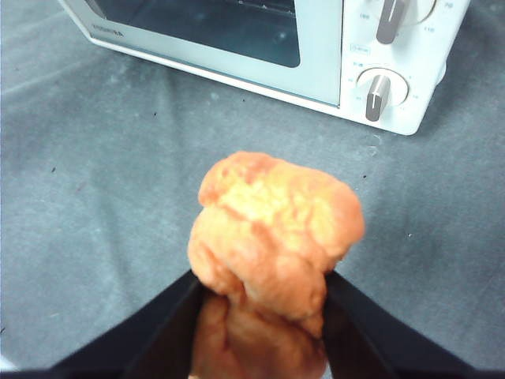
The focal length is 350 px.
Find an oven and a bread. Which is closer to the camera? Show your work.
Oven: at (316, 71), depth ≈ 27.5 cm
Bread: at (276, 228), depth ≈ 9.9 cm
Compare the depths: 9.9 < 27.5
Answer: bread
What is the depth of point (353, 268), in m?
0.288
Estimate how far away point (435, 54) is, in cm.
21.1
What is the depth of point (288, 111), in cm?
35.9
